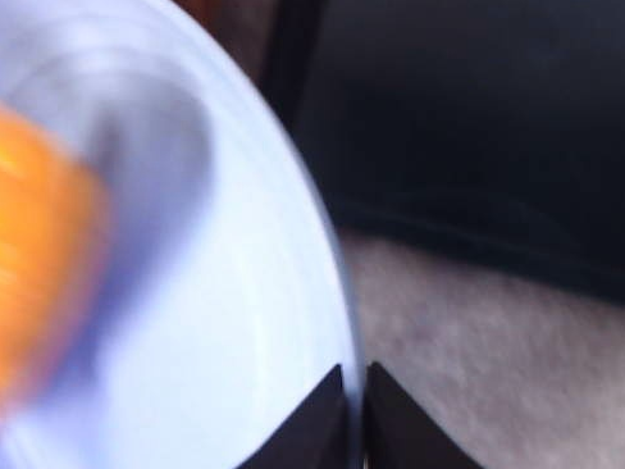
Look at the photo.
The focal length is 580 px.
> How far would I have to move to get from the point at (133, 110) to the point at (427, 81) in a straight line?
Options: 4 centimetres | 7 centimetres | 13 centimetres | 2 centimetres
13 centimetres
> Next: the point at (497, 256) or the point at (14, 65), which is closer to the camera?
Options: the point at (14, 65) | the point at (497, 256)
the point at (14, 65)
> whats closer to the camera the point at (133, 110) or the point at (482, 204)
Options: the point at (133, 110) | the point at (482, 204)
the point at (133, 110)
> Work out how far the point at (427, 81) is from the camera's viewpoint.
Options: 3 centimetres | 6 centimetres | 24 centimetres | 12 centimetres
24 centimetres
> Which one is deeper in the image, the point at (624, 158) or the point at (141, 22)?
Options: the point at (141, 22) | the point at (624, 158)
the point at (624, 158)
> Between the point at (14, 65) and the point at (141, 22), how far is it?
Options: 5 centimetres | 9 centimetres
5 centimetres
